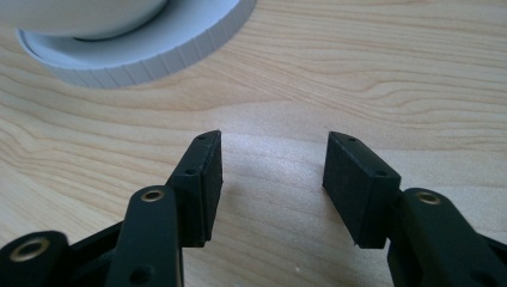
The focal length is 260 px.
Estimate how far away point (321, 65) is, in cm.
14.1
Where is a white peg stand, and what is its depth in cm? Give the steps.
Position in the image: (123, 61)
Endpoints: (42, 64), (242, 24)
Apparent span = √((242 − 42)² + (64 − 24)²) = 204 px
Real span ≈ 12.1 cm
Distance = focal length × real span / apparent span = 260 × 12.1 / 204 = 15.4 cm
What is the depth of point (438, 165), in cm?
10.7
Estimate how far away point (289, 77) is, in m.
0.14
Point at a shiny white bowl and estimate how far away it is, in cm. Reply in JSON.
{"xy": [85, 19], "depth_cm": 12.3}
